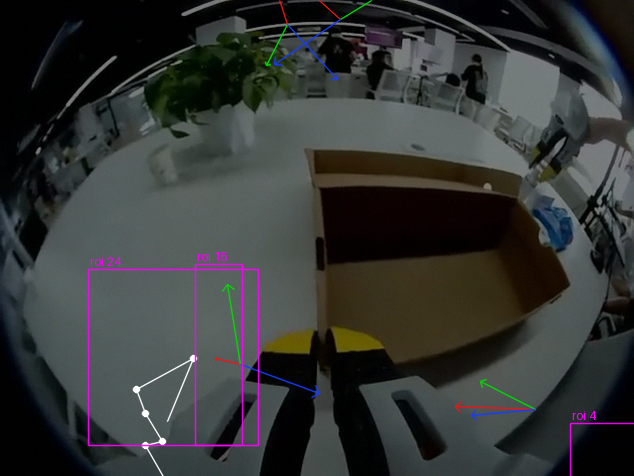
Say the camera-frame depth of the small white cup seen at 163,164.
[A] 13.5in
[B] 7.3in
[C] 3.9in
[A]
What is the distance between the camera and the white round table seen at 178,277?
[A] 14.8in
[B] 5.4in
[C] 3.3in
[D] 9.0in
[D]
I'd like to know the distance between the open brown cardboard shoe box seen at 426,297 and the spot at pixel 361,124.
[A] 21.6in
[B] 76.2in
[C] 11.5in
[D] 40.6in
[A]
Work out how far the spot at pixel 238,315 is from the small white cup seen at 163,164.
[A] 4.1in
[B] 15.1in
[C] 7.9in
[B]
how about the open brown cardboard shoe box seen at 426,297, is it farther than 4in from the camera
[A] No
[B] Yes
[B]
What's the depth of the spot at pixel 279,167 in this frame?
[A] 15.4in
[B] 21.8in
[A]
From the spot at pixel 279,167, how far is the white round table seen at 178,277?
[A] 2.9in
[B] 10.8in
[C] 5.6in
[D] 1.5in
[B]
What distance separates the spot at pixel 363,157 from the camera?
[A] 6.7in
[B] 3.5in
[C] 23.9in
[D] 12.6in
[D]
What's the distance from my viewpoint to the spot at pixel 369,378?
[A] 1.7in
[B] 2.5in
[B]
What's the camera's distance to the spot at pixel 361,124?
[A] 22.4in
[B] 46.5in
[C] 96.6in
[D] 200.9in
[A]
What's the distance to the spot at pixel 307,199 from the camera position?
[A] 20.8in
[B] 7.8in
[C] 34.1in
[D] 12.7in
[D]
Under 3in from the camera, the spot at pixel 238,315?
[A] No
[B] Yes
[A]
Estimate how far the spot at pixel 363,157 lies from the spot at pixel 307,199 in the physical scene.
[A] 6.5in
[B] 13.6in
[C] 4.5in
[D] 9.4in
[C]
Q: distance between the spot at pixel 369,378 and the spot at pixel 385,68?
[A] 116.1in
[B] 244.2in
[A]
